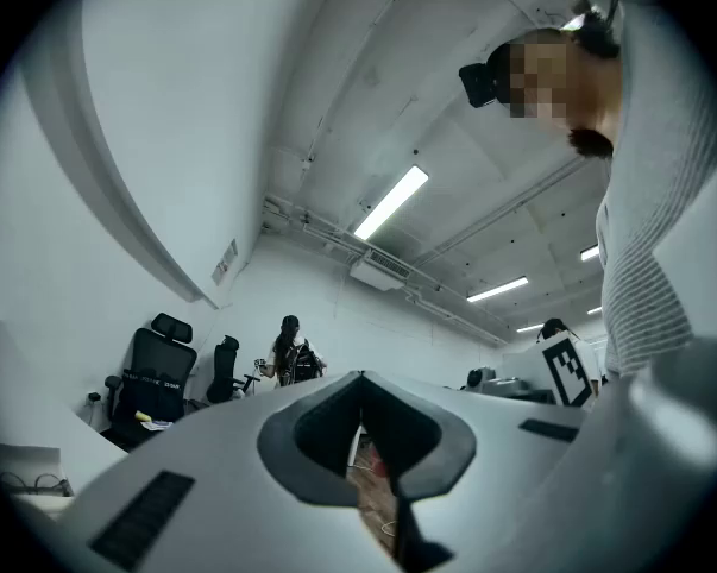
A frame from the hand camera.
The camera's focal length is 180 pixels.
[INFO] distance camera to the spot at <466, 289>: 389.3 centimetres
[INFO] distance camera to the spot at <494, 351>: 541.1 centimetres
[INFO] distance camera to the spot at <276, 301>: 275.6 centimetres
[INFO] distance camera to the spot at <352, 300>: 343.3 centimetres
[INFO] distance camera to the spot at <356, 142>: 168.4 centimetres
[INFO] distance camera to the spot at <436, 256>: 312.0 centimetres
